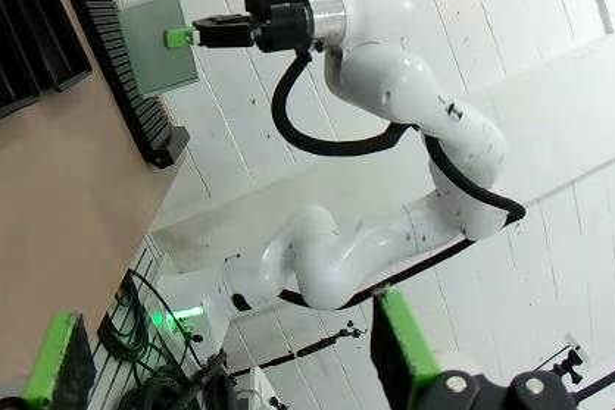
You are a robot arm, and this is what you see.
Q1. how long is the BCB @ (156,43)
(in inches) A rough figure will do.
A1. 5 inches

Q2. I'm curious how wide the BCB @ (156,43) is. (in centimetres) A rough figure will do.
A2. 8 centimetres

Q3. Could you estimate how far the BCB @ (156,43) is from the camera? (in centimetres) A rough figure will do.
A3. 63 centimetres

